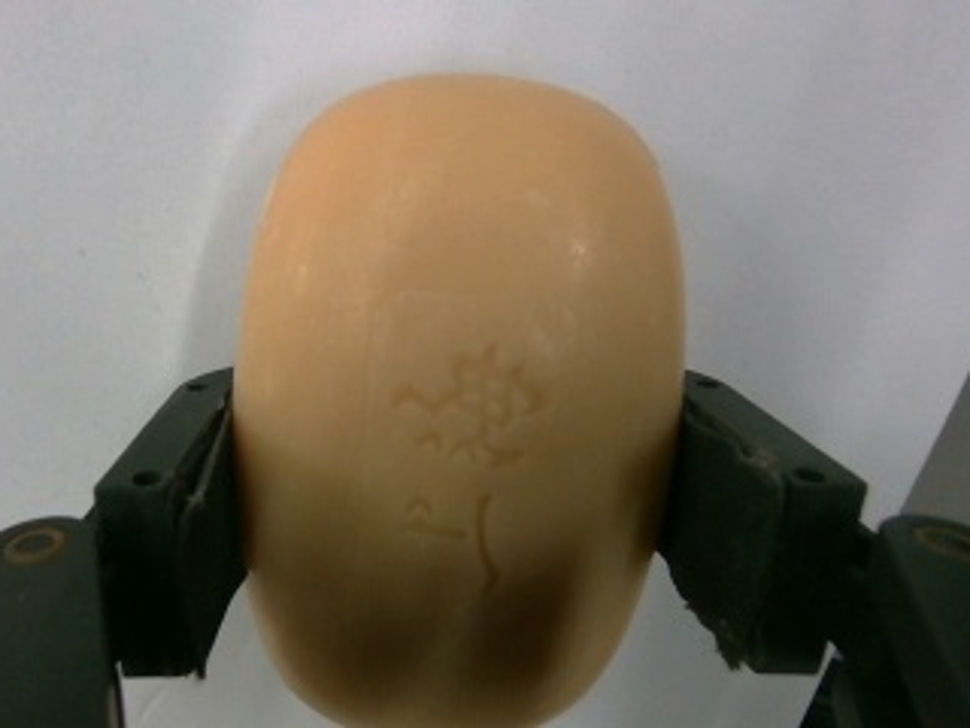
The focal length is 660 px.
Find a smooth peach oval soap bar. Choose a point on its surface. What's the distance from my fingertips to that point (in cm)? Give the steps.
Where the fingertips would meet: pixel (447, 408), depth ≈ 11.4 cm
Smooth peach oval soap bar: pixel (459, 359), depth ≈ 7.4 cm
Ahead = object depth - fingertip depth = 7.4 - 11.4 = -4.0 cm
Right of the fingertips ≈ -0.2 cm
Down from the fingertips ≈ -0.8 cm
Total distance = √(ahead² + right² + down²) = √((-4.0)² + (-0.2)² + (-0.8)²) = 4.1 cm
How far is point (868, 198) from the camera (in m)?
0.108
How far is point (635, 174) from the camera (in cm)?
8.1
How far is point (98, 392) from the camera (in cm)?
11.2
